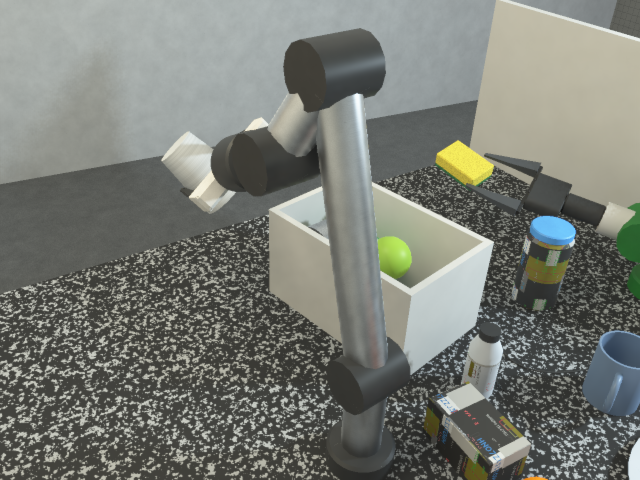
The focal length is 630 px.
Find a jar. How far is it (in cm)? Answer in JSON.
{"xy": [543, 263], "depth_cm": 104.8}
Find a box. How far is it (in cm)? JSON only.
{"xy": [474, 435], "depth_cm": 79.1}
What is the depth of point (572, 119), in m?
1.349
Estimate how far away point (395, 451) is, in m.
0.850
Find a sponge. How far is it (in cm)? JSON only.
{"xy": [464, 164], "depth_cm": 119.4}
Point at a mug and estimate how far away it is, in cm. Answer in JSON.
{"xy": [614, 375], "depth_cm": 88.2}
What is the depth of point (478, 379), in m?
0.910
